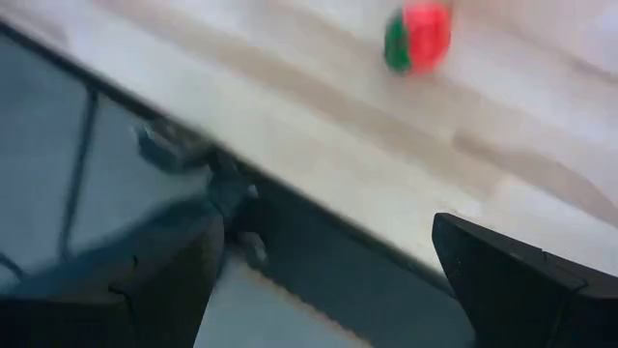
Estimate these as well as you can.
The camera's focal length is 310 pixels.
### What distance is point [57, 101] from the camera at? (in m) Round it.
0.37 metres from the camera.

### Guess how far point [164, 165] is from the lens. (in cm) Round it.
It's 26 centimetres away.

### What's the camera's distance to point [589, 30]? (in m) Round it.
Close to 0.20 metres.

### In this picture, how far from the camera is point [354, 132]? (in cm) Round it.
It's roughly 26 centimetres from the lens.

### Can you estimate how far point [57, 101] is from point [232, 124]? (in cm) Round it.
I'd say 24 centimetres.

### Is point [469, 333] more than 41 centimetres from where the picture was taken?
no

